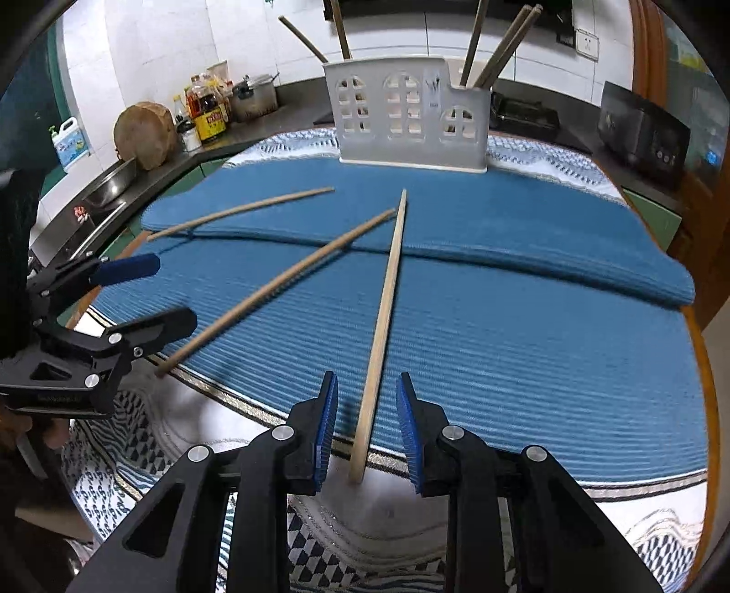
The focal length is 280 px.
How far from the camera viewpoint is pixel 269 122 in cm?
79.3

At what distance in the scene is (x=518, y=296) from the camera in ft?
0.581

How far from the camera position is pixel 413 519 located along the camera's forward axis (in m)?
0.103

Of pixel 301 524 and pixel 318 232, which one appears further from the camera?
pixel 318 232

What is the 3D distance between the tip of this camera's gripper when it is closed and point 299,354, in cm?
5.9

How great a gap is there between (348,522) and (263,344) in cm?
12.1

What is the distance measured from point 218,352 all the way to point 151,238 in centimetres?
21.1

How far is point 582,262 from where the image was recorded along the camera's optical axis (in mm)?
168

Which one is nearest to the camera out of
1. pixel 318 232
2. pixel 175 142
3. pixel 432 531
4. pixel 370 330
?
pixel 432 531

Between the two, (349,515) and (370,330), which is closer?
(349,515)

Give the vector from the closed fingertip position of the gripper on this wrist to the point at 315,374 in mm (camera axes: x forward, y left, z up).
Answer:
(31, 29, -1)

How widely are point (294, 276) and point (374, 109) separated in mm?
224

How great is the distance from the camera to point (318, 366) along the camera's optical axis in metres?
0.163

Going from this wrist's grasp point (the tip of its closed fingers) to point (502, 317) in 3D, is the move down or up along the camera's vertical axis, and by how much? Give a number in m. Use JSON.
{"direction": "up", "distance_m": 0.032}

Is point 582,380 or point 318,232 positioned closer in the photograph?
point 582,380

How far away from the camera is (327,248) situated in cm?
21.4

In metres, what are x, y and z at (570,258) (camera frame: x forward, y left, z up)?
(0.172, -0.160, 0.040)

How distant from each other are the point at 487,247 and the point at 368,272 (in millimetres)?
93

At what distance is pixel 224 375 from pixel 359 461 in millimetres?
104

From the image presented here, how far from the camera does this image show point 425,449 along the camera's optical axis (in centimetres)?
7.5

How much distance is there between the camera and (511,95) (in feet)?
2.287

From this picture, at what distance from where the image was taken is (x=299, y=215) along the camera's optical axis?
0.845 feet

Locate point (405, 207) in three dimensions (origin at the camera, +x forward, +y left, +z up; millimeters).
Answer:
(244, -38, 94)

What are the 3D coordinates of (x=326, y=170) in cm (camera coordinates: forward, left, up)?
(32.8, 4.8, 18.1)

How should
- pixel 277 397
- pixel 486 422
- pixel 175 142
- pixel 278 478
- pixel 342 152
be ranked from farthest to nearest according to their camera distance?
1. pixel 175 142
2. pixel 342 152
3. pixel 277 397
4. pixel 486 422
5. pixel 278 478

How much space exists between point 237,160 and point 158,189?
0.454 m

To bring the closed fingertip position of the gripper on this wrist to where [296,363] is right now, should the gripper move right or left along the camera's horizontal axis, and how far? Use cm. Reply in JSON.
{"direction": "left", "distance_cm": 4.2}
